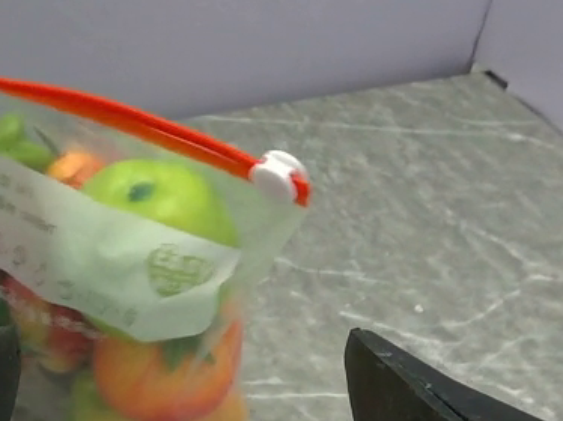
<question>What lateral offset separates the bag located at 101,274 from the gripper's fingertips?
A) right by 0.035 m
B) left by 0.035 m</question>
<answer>B</answer>
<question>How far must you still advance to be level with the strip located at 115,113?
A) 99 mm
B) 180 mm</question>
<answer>A</answer>
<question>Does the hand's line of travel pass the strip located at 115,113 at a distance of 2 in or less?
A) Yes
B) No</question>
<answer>A</answer>
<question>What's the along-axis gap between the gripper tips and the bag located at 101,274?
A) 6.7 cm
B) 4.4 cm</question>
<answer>A</answer>
